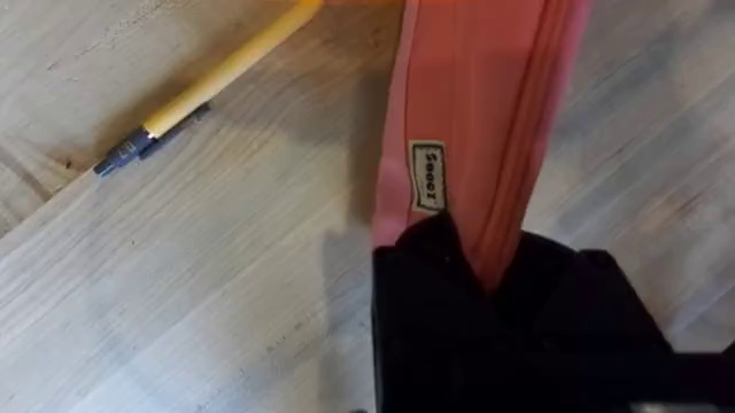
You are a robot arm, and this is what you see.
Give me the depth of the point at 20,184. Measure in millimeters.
213 mm.

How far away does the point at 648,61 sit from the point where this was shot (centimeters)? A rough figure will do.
26 cm.

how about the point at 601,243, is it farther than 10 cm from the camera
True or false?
True.

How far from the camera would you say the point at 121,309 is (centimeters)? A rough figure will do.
23 cm.

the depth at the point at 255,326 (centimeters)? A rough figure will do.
24 cm.

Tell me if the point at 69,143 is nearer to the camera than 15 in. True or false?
True.

